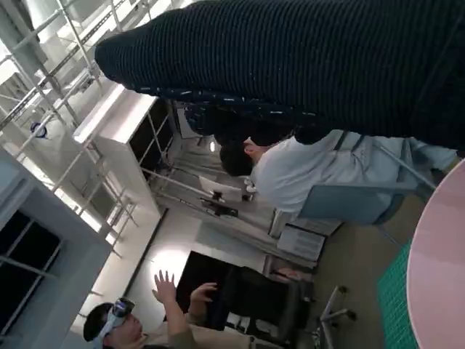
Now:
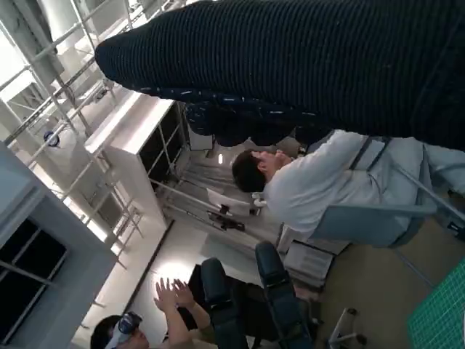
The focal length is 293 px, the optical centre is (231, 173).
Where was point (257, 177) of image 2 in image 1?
[244, 160]
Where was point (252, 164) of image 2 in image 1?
[239, 148]
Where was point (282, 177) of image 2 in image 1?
[268, 159]
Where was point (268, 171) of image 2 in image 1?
[255, 154]
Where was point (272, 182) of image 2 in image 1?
[259, 164]
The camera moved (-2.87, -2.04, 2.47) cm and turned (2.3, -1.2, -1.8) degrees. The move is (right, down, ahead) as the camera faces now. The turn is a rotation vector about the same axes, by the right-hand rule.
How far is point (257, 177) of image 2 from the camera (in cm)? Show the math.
In image 1: (244, 160)
Lens distortion: small
Corrected for the turn = (244, 160) rotated by (-2.3, 1.2, 1.8) degrees = (250, 172)
Shift in x = 250 - 257 = -7 px, too small to triangulate
Depth by eye ≈ 145.4 cm
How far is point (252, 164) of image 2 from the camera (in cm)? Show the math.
In image 1: (239, 148)
Lens distortion: small
Corrected for the turn = (239, 148) rotated by (-2.3, 1.2, 1.8) degrees = (246, 160)
Shift in x = 246 - 252 = -6 px, too small to triangulate
Depth by eye ≈ 145.5 cm
